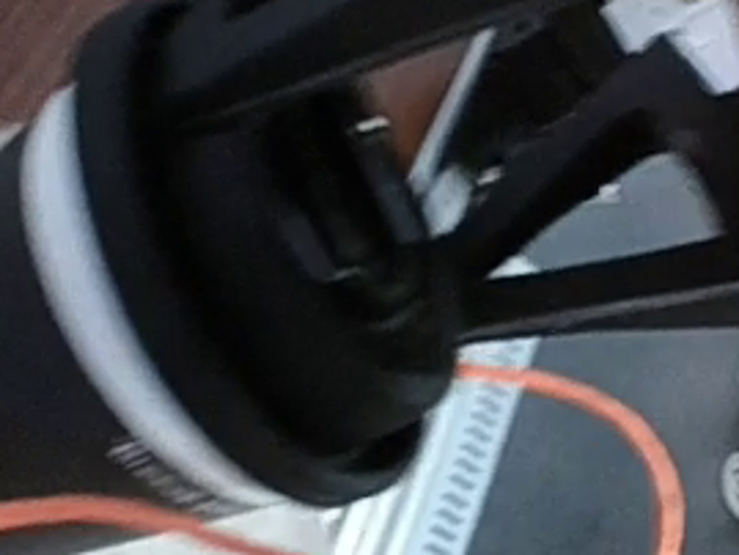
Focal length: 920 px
Q: Please tell me whether the spot at pixel (405, 438) or the spot at pixel (78, 369) is farther from the camera.
A: the spot at pixel (405, 438)
Q: how far away is the spot at pixel (78, 369) from the spot at pixel (232, 487)
(in inches)
A: 1.1 in
Q: I'd like the distance from the camera to the spot at pixel (53, 386). (in inches)
A: 4.8 in
Q: What's the distance from my viewpoint to the spot at pixel (548, 207), in inches?
A: 6.9 in
Q: How far into the scene is the spot at pixel (383, 342), counting from the camera, in inches?
A: 5.1 in
Q: How far does the spot at pixel (548, 207) sit from the spot at pixel (383, 342), in inches?
A: 2.4 in
Q: What's the depth to the spot at pixel (210, 377), in inches?
A: 4.4 in
